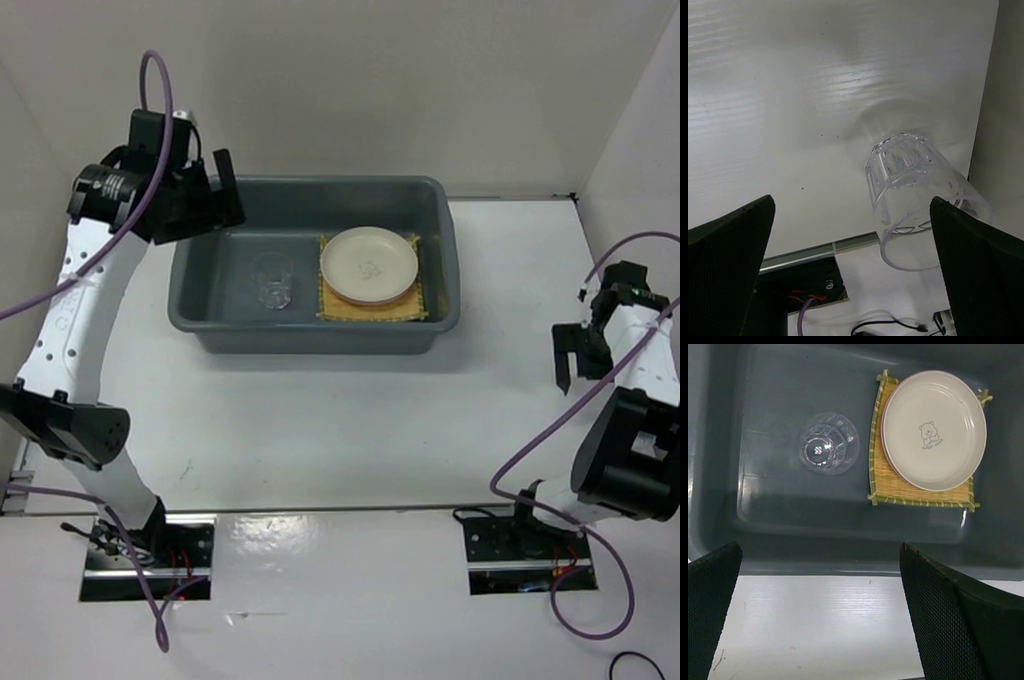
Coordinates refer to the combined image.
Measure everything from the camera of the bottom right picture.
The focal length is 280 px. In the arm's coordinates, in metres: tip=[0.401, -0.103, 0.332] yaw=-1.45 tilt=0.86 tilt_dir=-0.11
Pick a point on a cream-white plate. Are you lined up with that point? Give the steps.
Cream-white plate: pixel (934, 428)
Where the gripper would land if lowered vertically: (777, 513)
Gap right in the image ≈ 0.267 m
Gap up in the image ≈ 0.149 m
Image right, in the arm's axes = (cos(yaw), sin(yaw)) = (cos(-1.45), sin(-1.45)) = (0.121, -0.993)
Image up, in the arm's axes = (-sin(yaw), cos(yaw)) = (0.993, 0.121)
Move = gap right * image right + gap up * image up = 0.267 * (0.121, -0.993) + 0.149 * (0.993, 0.121) = (0.180, -0.247) m
Target = tip + move = (0.401, -0.103) + (0.180, -0.247) = (0.581, -0.350) m
Distance to move = sqrt(0.180^2 + (-0.247)^2) = 0.306 m
Lined up (within 0.02 m)? 0.306 >= 0.02, so no
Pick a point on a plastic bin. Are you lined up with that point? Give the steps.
Plastic bin: pixel (710, 484)
Where the gripper would land if lowered vertically: (777, 513)
Gap right in the image ≈ -0.086 m
Gap up in the image ≈ 0.041 m
Image right, in the arm's axes = (cos(yaw), sin(yaw)) = (cos(-1.45), sin(-1.45)) = (0.121, -0.993)
Image up, in the arm's axes = (-sin(yaw), cos(yaw)) = (0.993, 0.121)
Move = gap right * image right + gap up * image up = -0.086 * (0.121, -0.993) + 0.041 * (0.993, 0.121) = (0.030, 0.090) m
Target = tip + move = (0.401, -0.103) + (0.030, 0.090) = (0.431, -0.013) m
Distance to move = sqrt(0.030^2 + 0.090^2) = 0.095 m
Lined up (within 0.02 m)? 0.095 >= 0.02, so no
